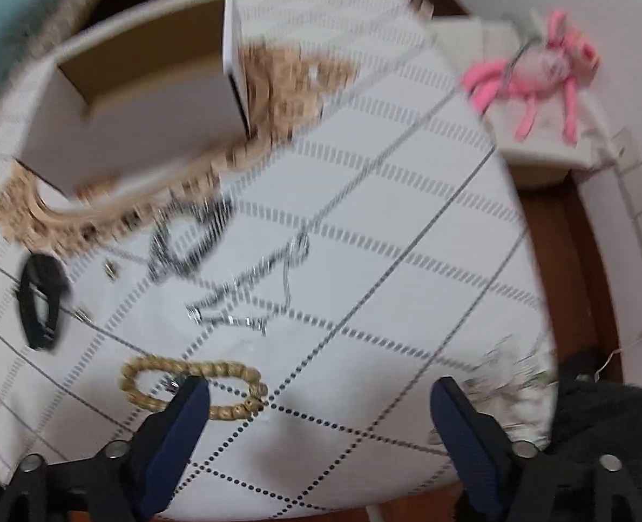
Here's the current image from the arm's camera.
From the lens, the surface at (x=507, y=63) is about 554 millimetres away.
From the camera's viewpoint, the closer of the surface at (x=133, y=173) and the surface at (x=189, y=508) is the surface at (x=189, y=508).
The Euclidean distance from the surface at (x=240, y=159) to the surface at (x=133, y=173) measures 91 millimetres.
